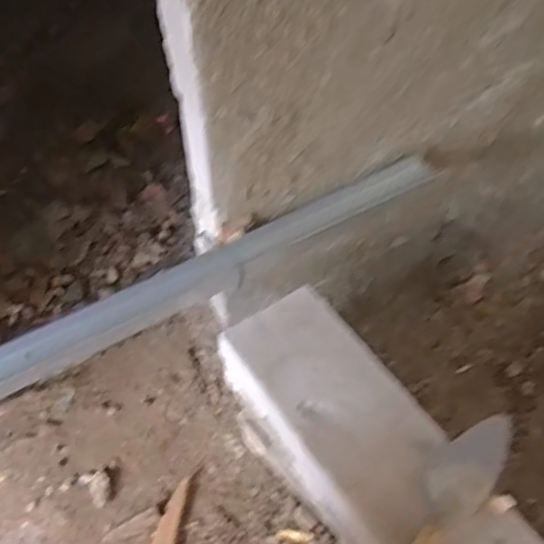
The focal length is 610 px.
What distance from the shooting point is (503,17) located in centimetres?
105.9

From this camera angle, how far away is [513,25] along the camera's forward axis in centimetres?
109.1

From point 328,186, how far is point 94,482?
2.321 ft

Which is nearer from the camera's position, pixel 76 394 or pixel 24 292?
pixel 76 394

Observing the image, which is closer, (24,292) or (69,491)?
(69,491)

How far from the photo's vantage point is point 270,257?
42.09 inches

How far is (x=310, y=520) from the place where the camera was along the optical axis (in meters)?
1.114

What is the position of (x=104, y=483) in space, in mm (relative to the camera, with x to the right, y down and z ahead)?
(-317, 399, 1154)

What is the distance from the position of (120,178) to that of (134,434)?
73.2 centimetres

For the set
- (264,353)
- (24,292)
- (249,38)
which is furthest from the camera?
(24,292)

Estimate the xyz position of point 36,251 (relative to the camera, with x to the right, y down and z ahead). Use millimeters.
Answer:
(-597, -51, 1500)

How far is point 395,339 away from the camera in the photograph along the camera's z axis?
1.340 m

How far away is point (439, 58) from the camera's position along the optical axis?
41.04 inches

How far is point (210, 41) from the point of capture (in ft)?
2.538

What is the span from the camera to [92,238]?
1.528 metres

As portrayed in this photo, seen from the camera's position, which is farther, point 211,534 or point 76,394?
point 76,394

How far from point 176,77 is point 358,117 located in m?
0.339

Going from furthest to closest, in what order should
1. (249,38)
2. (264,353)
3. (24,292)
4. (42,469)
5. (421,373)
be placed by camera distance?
1. (24,292)
2. (421,373)
3. (42,469)
4. (264,353)
5. (249,38)

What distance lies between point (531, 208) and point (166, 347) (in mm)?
949

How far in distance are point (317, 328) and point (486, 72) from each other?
1.845 ft

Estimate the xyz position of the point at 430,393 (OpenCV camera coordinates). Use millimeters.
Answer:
(314, 242, 1279)

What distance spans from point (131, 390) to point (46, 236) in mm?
515

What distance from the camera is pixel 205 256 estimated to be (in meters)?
1.043
